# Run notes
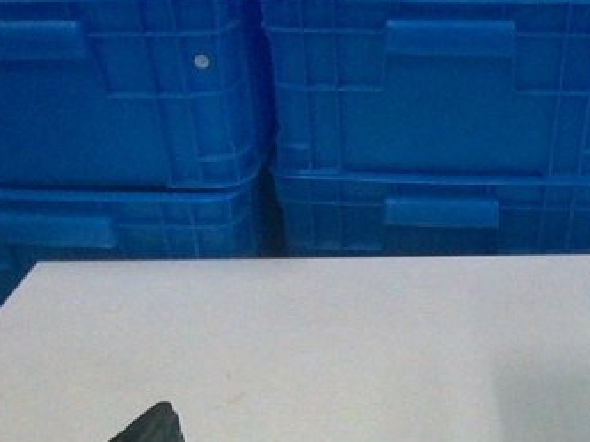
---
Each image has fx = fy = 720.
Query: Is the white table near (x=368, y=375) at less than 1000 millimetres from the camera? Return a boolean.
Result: True
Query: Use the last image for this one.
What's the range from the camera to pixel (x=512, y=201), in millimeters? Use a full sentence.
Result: Pixel (x=512, y=201) is at a depth of 625 millimetres.
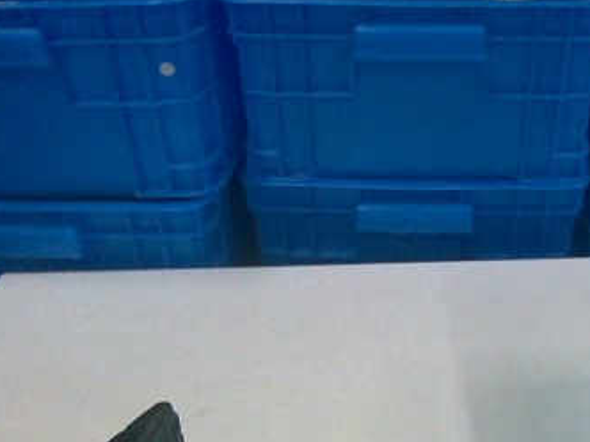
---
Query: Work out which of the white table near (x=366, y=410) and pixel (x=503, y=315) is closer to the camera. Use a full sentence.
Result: Measured from the camera, the closer of the white table near (x=366, y=410) and pixel (x=503, y=315) is the white table near (x=366, y=410).
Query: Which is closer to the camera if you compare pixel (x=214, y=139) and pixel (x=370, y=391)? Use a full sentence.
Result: Of pixel (x=214, y=139) and pixel (x=370, y=391), the one in front from the camera's view is pixel (x=370, y=391).
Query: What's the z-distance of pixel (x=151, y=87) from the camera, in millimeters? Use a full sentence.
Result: Pixel (x=151, y=87) has a depth from the camera of 576 millimetres.
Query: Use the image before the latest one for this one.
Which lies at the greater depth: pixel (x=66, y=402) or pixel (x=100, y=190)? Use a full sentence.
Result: In terms of distance to the camera, between pixel (x=66, y=402) and pixel (x=100, y=190) the larger belongs to pixel (x=100, y=190).
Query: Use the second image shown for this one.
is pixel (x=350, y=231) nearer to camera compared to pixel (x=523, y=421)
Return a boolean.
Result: False
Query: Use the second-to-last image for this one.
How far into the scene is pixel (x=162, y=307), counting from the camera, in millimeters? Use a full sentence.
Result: The camera depth at pixel (x=162, y=307) is 577 millimetres.
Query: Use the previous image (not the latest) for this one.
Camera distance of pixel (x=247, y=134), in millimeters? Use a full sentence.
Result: As far as I can tell, pixel (x=247, y=134) is 629 millimetres from the camera.
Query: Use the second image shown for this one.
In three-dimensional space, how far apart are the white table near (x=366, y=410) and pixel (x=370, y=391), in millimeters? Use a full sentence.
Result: The vector from the white table near (x=366, y=410) to pixel (x=370, y=391) has a length of 18 millimetres.
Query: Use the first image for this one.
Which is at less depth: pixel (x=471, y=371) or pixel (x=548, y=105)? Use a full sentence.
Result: Of pixel (x=471, y=371) and pixel (x=548, y=105), the camera is closer to pixel (x=471, y=371).
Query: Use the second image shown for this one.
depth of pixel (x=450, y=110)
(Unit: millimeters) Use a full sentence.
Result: In camera coordinates, pixel (x=450, y=110) has a depth of 594 millimetres.
